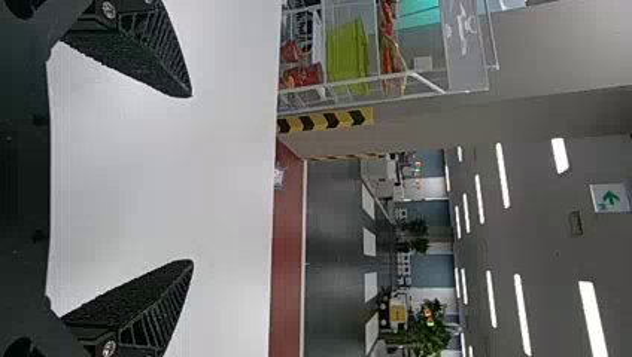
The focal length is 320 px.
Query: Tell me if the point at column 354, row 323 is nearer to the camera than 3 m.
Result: No.
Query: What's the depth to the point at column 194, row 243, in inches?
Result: 13.9 in.
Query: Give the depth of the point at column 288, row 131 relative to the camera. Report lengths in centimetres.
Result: 251.5 cm.
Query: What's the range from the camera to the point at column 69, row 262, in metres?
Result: 0.225 m.
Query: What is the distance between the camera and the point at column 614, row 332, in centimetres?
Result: 293.8 cm.
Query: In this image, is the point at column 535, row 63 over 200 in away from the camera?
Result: No.
